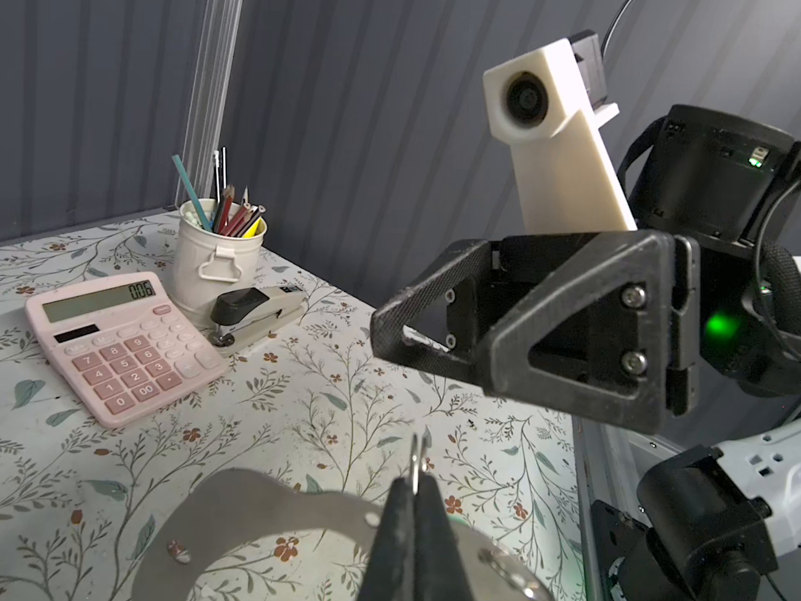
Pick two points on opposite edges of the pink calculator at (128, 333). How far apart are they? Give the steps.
Actual span ≈ 11.8 cm
Edges: (68, 381), (169, 301)
Span in pixels = √((169 − 68)² + (381 − 301)²) = 129 px
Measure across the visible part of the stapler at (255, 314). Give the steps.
Actual span ≈ 6.4 cm
Edges: (241, 289), (267, 334)
Span in pixels = √((267 − 241)² + (334 − 289)²) = 52 px
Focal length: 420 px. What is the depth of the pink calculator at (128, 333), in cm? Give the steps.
Distance = focal length × actual span / span in pixels = 420 × 11.8 / 129 = 38.4 cm
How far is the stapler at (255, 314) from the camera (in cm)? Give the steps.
Distance = focal length × actual span / span in pixels = 420 × 6.4 / 52 = 51.7 cm
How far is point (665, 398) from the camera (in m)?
0.150
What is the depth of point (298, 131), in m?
0.685
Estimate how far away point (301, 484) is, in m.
0.366
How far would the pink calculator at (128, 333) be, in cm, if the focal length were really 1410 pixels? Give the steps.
Distance = focal length × actual span / span in pixels = 1410 × 11.8 / 129 = 129.0 cm
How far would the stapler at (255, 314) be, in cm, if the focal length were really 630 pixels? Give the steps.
Distance = focal length × actual span / span in pixels = 630 × 6.4 / 52 = 77.5 cm
